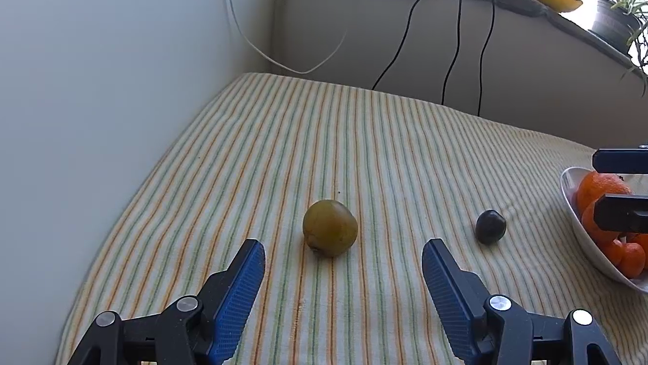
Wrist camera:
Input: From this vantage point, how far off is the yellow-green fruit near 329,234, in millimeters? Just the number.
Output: 168
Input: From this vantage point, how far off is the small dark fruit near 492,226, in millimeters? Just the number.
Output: 202
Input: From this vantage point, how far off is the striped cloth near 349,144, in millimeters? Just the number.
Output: 273
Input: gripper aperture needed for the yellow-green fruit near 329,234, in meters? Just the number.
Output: 0.034
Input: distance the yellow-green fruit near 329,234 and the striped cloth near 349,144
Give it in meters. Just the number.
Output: 0.121
